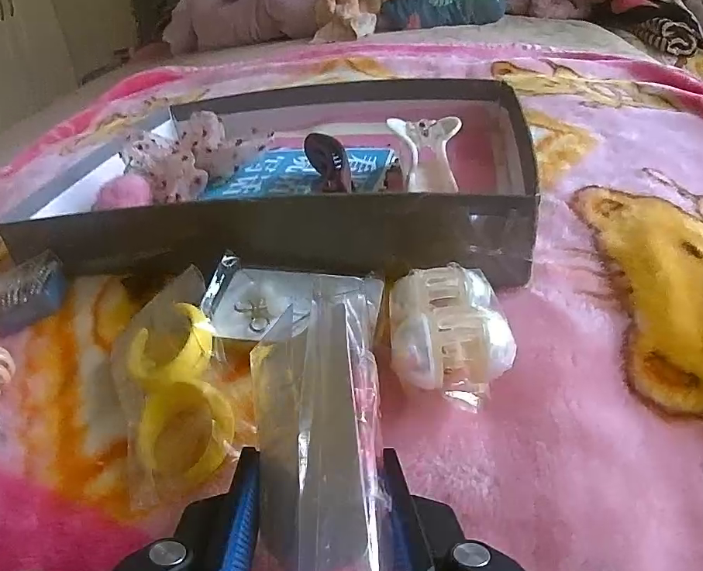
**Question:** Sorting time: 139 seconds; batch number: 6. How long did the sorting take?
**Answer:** The sorting took 139 seconds.

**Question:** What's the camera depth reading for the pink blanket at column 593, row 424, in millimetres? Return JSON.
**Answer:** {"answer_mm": 131}

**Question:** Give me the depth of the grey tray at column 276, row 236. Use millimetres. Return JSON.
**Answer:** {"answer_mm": 193}

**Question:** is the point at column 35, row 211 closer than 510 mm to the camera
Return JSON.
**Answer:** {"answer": true}

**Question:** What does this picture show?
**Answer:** A gripper faces a dark-sided box of hair accessories and several plastic-wrapped items laid out on a pink patterned blanket.

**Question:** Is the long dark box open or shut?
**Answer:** Open at the top

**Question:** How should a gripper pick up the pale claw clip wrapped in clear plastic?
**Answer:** Grip it gently around its sides, without squeezing hard enough to crack it or letting the slick wrapping slip.

